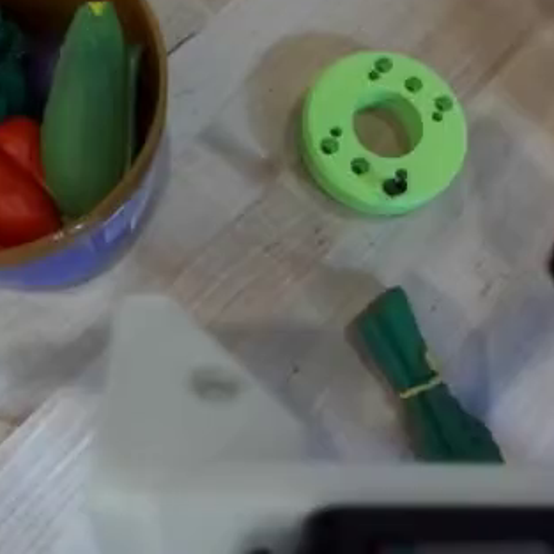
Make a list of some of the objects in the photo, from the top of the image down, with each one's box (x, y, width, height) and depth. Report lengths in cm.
dark green toy cucumber: [41, 2, 90, 217]; 25.7 cm
green plastic ring: [301, 51, 166, 165]; 36.4 cm
dark green tied bundle: [356, 287, 147, 177]; 30.4 cm

